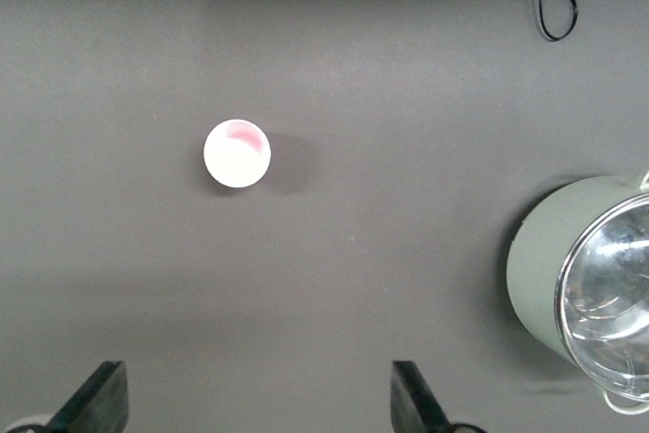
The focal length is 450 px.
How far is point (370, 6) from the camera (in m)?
0.563
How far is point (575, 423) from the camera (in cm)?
66.3
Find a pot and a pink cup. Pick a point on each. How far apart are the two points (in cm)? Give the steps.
Pot: pixel (585, 286), depth ≈ 60.6 cm
Pink cup: pixel (237, 153), depth ≈ 57.4 cm
Difference in the image plane ≈ 50.1 cm
Depth difference = 60.6 - 57.4 = 3.2 cm
Distance = sqrt(difference in the image plane^2 + depth difference^2) = sqrt(50.1^2 + 3.2^2) = 50.2 cm
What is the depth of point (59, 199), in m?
0.596
